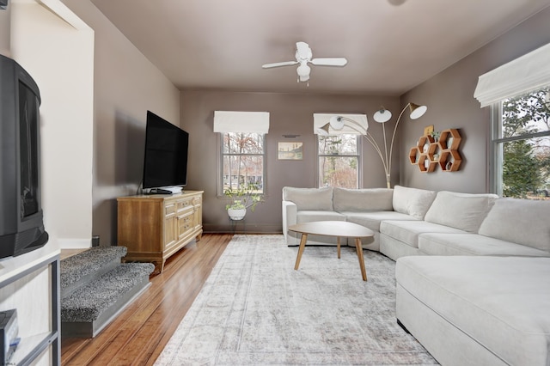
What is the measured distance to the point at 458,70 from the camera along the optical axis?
3.65 metres

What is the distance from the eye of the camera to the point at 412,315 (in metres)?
1.65

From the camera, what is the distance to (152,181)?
127 inches

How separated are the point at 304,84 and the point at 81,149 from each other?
3.35m

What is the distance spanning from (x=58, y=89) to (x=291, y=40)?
2.42 meters

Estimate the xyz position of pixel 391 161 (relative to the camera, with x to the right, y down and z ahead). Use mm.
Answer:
(2261, -409, 5258)

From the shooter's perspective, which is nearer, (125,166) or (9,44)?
(9,44)

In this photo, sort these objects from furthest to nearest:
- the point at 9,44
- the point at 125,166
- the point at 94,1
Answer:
the point at 125,166, the point at 94,1, the point at 9,44

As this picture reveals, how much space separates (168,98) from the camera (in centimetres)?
443

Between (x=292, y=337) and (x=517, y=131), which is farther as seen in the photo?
(x=517, y=131)

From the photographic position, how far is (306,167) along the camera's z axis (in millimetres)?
5125

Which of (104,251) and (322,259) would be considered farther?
(322,259)

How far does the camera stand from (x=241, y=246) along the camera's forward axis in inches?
158

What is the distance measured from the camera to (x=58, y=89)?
253cm

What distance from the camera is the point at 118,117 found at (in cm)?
303

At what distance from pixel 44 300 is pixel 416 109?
3939 millimetres

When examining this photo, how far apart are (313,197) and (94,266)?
3.09 m

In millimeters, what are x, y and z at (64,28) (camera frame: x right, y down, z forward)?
(-1949, -1425, 2502)

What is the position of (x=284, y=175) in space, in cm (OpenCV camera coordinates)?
(19, -14, 512)

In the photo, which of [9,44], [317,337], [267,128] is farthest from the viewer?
[267,128]

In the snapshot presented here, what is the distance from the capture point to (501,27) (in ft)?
9.36

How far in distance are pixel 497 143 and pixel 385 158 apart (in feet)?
7.06

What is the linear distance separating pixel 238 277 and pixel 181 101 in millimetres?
3597
